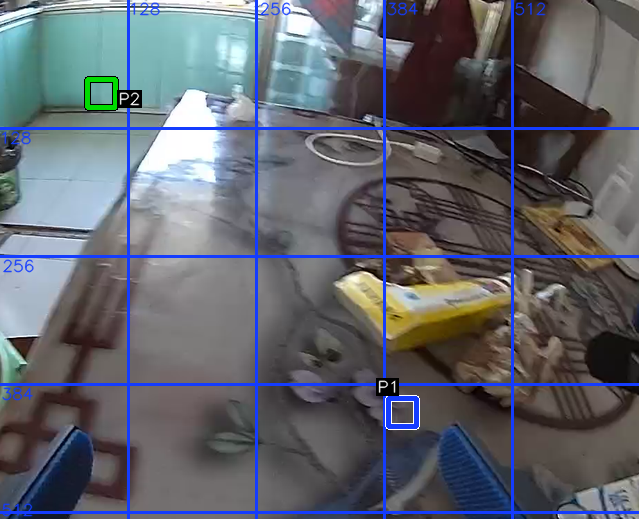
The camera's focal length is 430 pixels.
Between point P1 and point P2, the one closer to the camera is point P1.
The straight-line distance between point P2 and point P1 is 2825 mm.
